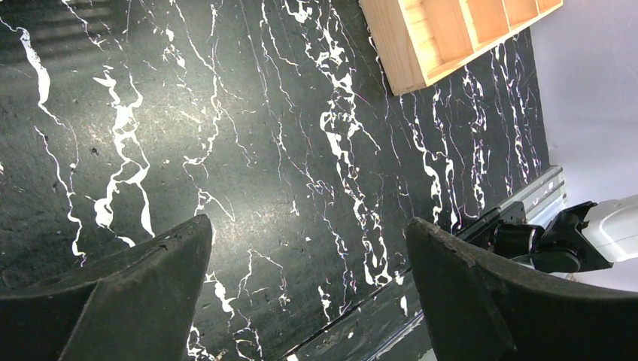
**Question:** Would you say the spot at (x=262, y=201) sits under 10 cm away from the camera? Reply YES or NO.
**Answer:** NO

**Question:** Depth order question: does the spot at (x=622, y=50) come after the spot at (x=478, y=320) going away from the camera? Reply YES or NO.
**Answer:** YES

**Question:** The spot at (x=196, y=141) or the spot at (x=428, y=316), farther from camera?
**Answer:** The spot at (x=196, y=141)

